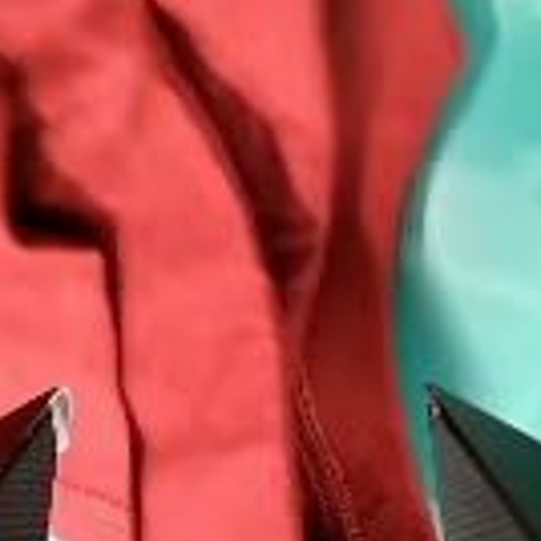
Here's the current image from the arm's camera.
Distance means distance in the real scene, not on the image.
The vector from pixel (397, 115) to pixel (22, 526) has a length of one hundred fourteen millimetres.
The vector from pixel (442, 102) to pixel (417, 256) has a length of thirty-six millimetres.
The vector from pixel (482, 18) to pixel (442, 369) has a length of eighty-three millimetres.
The distance between the lens and pixel (417, 256) is two hundred fifteen millimetres.
Seen from the camera, of pixel (482, 18) and pixel (442, 369) the further one is pixel (442, 369).
